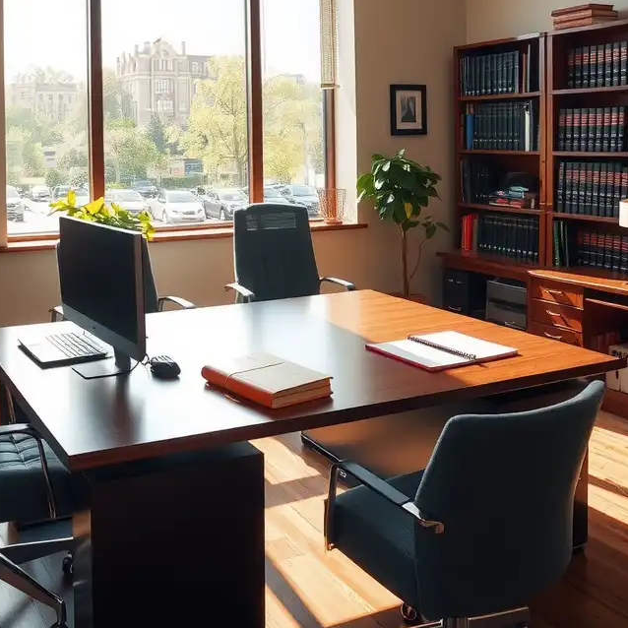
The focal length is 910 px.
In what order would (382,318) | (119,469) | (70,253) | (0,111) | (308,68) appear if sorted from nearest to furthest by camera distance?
1. (119,469)
2. (70,253)
3. (382,318)
4. (0,111)
5. (308,68)

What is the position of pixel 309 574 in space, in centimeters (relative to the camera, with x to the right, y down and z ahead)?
(-2, 87, 314)

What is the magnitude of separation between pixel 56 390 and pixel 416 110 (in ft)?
13.7

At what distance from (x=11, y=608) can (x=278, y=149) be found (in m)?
3.82

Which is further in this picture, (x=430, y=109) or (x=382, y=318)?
(x=430, y=109)

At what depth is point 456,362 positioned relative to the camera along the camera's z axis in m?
2.94

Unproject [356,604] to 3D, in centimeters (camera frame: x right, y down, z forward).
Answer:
(13, 91, 295)

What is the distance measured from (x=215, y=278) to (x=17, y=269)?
1.23 meters

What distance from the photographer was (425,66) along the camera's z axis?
20.5 feet

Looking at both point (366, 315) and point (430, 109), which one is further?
point (430, 109)

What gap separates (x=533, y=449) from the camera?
203 centimetres

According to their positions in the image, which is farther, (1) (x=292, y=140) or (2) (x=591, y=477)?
(1) (x=292, y=140)

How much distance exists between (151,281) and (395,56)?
291 cm

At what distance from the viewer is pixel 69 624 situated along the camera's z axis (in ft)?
8.89

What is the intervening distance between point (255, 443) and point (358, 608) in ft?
5.30

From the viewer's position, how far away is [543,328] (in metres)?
5.27

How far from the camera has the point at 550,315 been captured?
17.1 feet

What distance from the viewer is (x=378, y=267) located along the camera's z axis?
6.28 metres

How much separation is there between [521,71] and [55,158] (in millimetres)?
2877

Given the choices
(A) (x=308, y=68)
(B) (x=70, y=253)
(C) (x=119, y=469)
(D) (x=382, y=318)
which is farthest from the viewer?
(A) (x=308, y=68)

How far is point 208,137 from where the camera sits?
18.9 ft

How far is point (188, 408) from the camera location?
248 centimetres

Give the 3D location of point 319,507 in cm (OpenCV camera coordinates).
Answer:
(2, 76, 368)
